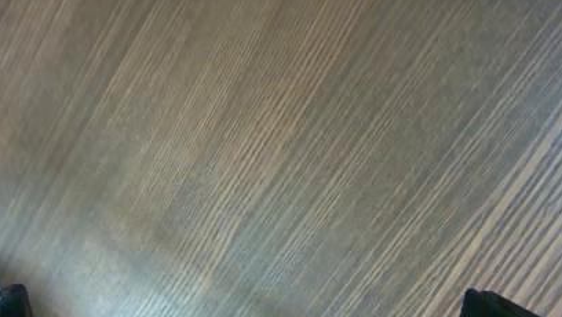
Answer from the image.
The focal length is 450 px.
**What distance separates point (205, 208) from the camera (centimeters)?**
30 cm

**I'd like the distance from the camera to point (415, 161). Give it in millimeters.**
265 mm

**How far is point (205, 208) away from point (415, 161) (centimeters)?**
14 cm

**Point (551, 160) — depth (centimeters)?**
25 cm

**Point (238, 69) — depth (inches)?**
11 in

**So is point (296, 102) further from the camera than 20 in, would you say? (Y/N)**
N

